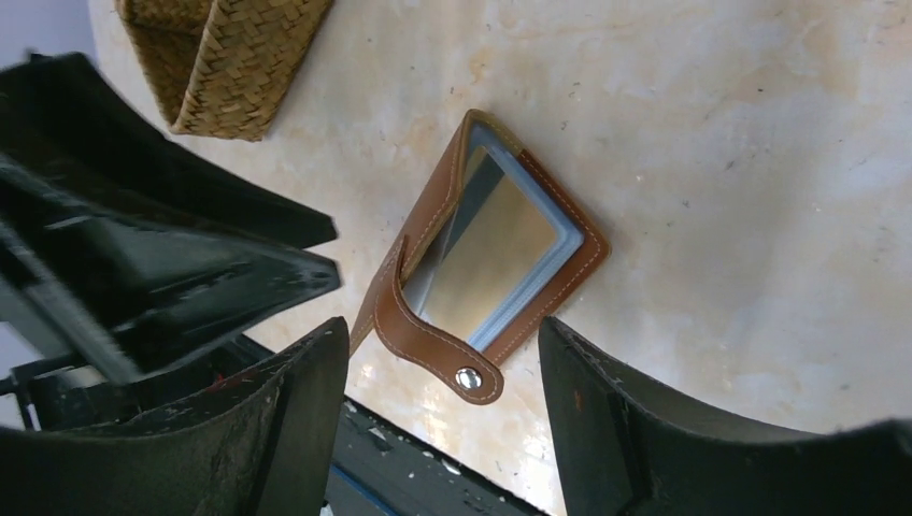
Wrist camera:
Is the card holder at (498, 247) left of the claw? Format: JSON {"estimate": false}
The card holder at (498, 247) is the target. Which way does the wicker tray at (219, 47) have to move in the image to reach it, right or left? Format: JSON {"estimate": "right"}
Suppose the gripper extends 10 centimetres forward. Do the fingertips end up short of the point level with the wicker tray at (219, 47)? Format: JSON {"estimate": true}
